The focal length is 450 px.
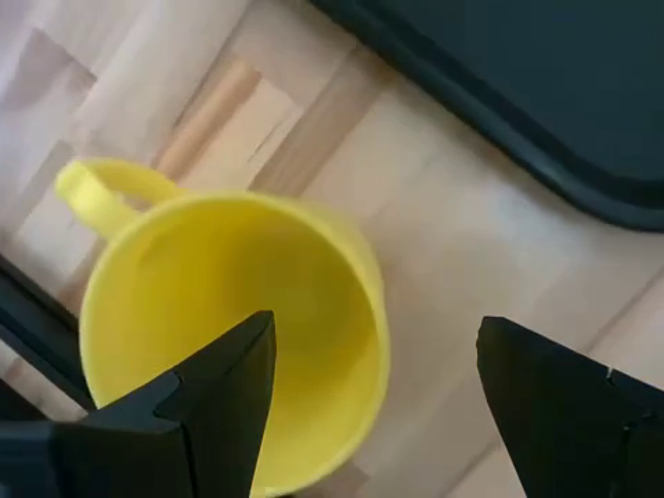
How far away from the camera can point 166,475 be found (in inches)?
2.11

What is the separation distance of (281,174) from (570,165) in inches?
4.94

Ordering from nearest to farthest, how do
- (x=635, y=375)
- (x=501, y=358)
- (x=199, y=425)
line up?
(x=199, y=425) → (x=501, y=358) → (x=635, y=375)

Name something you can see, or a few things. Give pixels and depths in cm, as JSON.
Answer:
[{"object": "loop handle", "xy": [91, 199], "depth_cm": 16.5}]

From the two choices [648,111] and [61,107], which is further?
[61,107]

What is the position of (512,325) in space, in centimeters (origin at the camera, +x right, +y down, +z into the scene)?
(3.9, 1.7, 9.7)

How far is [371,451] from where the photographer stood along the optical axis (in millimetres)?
228

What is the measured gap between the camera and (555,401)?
7.3 cm

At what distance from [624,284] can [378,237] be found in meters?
0.114

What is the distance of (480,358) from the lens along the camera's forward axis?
0.338 ft

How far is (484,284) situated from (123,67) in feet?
0.650

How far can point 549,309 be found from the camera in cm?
20.7

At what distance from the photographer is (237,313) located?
20.7 centimetres

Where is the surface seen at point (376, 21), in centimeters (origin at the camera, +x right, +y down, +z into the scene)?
(1.8, -9.1, 17.8)

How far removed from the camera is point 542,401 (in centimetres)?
7.7

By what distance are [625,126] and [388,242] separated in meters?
0.109

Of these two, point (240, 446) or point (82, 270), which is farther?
point (82, 270)

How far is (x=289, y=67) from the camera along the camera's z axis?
0.660ft
